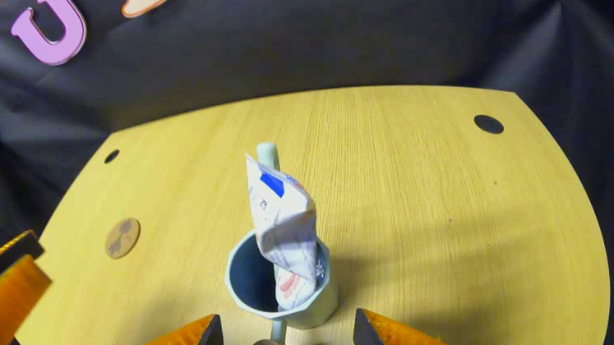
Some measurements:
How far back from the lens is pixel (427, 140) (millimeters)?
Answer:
roughly 383 millimeters
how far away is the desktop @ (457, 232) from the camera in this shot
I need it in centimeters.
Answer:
roughly 26.3 centimeters
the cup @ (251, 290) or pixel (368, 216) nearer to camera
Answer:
the cup @ (251, 290)
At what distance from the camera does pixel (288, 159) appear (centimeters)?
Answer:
roughly 41.3 centimeters
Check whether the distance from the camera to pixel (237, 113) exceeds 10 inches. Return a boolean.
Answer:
true
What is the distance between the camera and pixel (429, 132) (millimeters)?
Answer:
roughly 397 millimeters
